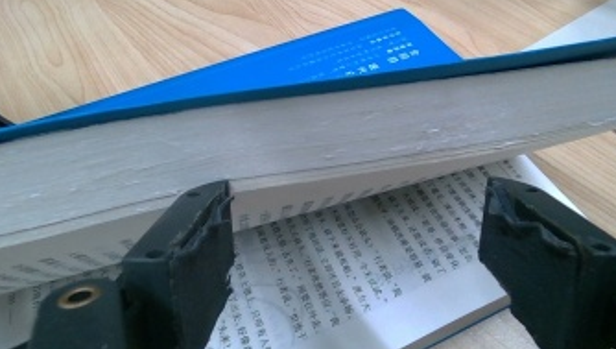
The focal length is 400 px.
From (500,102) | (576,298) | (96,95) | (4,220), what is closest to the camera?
(576,298)

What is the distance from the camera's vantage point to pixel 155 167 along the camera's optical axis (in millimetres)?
122

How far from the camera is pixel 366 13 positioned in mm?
289

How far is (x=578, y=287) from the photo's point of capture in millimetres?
64

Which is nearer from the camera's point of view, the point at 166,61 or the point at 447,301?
the point at 447,301

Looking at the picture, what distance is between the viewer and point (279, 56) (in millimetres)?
250

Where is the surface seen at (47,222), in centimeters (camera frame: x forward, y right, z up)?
(11.9, -7.6, -1.4)

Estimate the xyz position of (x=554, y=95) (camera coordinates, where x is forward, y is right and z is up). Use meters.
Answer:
(0.143, 0.090, 0.029)

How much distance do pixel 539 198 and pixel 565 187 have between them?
5.35 inches

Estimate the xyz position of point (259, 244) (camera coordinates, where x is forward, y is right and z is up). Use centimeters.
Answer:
(18.7, -2.2, -3.2)

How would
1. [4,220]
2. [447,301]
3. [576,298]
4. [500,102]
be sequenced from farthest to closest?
[447,301] > [500,102] > [4,220] > [576,298]

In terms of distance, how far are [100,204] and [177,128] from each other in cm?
3.2

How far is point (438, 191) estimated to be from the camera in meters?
0.196

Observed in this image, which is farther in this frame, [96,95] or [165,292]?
[96,95]

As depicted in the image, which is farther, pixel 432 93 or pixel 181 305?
pixel 432 93

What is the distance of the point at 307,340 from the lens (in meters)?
0.161

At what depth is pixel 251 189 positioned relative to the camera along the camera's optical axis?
0.412 feet

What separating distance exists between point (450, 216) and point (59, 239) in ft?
0.513

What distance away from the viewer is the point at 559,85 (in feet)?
0.468

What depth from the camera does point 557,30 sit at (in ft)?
0.855

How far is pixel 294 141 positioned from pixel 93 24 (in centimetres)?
25.7

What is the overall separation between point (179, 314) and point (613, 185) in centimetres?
21.4
